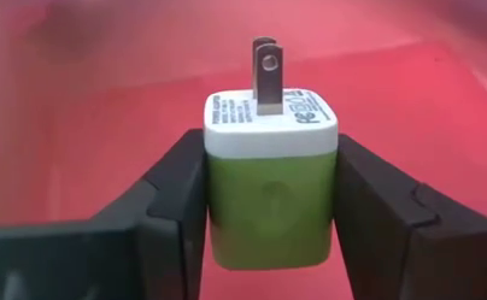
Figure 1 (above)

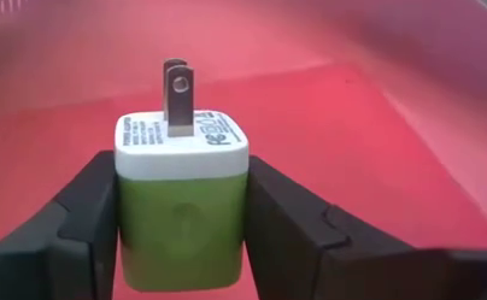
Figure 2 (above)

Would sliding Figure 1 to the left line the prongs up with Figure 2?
yes

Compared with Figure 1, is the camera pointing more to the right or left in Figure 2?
right

